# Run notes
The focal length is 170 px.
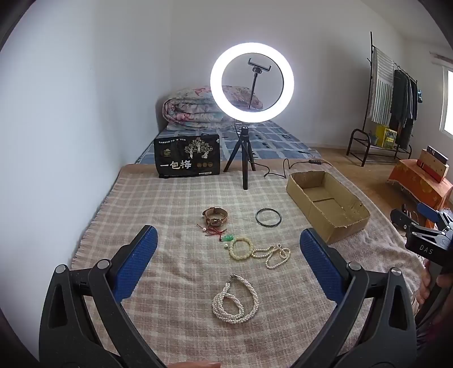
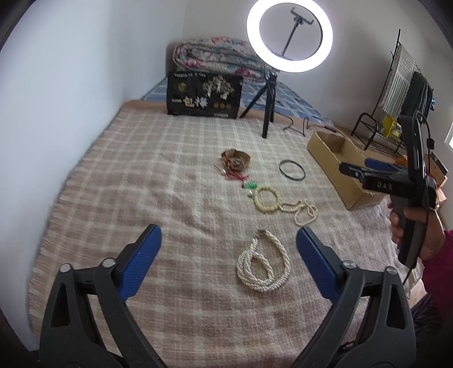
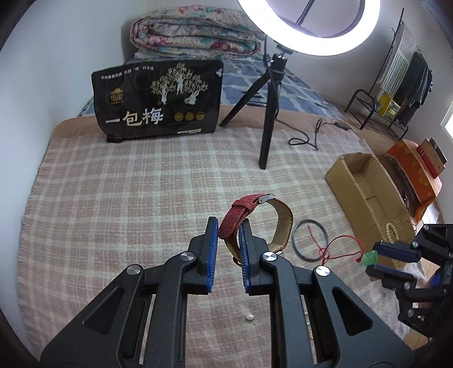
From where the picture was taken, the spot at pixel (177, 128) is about 0.306 meters away.
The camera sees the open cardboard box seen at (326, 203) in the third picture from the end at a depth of 0.494 meters.
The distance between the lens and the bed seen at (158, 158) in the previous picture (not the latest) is 0.350 meters.
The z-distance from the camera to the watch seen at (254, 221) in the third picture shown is 0.245 meters.
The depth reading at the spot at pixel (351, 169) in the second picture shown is 0.203 meters.
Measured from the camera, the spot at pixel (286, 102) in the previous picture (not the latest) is 0.918 meters away.
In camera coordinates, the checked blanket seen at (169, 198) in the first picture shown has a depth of 0.510 meters.
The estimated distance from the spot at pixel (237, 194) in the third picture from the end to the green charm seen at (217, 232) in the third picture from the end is 0.173 meters.
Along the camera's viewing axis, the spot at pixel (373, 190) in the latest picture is 0.329 meters out.
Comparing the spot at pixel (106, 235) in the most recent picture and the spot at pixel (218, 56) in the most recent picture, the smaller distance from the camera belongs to the spot at pixel (106, 235) in the most recent picture.
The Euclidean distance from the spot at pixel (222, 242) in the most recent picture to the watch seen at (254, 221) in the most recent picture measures 0.058 meters.
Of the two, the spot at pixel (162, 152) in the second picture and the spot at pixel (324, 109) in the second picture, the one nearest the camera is the spot at pixel (162, 152) in the second picture.
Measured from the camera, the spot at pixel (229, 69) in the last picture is 0.694 meters away.
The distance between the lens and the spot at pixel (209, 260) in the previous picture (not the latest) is 0.224 meters.
